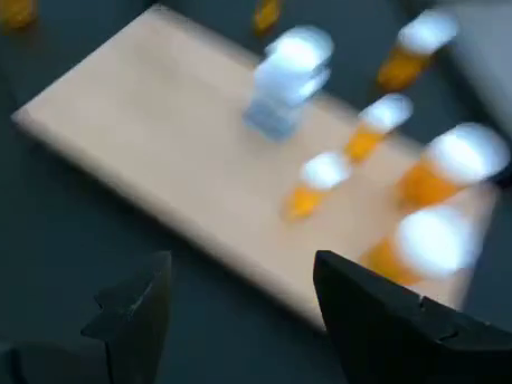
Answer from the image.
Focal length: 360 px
gripper stays still: does the white cap at (x=388, y=112) need to go right to line up with it?
A) Yes
B) No
B
Looking at the photo, should the gripper move up or down to decrease its distance from the white cap at (x=388, y=112)?
A) down
B) up
B
